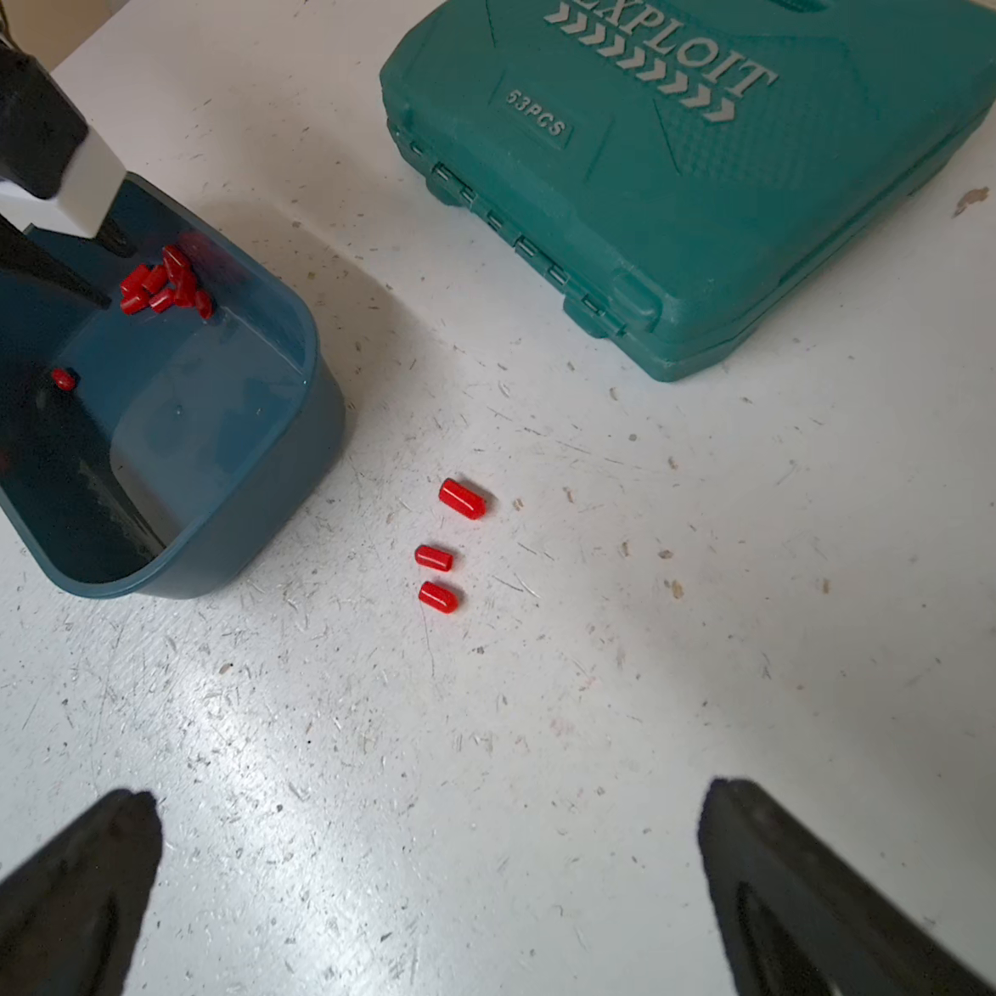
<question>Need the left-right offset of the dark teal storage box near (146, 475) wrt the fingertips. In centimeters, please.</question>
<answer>Left: 16.4 centimeters</answer>
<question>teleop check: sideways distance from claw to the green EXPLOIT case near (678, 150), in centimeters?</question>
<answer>Right: 11.2 centimeters</answer>
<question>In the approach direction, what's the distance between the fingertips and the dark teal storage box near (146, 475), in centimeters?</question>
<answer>24.7 centimeters</answer>
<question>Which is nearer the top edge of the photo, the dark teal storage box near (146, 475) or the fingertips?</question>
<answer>The dark teal storage box near (146, 475)</answer>
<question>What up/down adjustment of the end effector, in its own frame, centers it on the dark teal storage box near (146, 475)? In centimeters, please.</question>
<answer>Down: 5.2 centimeters</answer>
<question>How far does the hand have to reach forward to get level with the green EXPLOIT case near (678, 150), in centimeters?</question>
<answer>22.5 centimeters</answer>
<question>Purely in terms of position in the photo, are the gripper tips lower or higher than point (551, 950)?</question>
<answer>Higher</answer>
